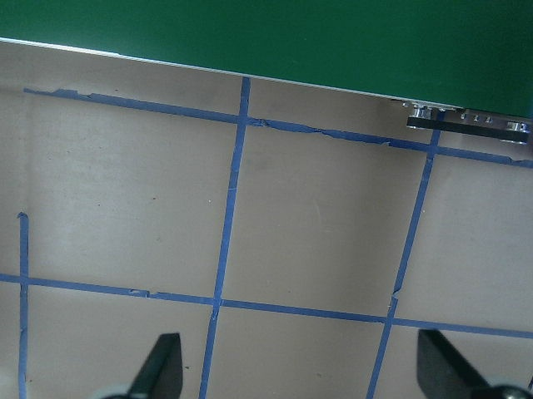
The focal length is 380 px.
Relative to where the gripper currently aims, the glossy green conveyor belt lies 6.4 inches right and 7.3 inches up.
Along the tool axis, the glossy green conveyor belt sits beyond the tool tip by 9.4 inches.
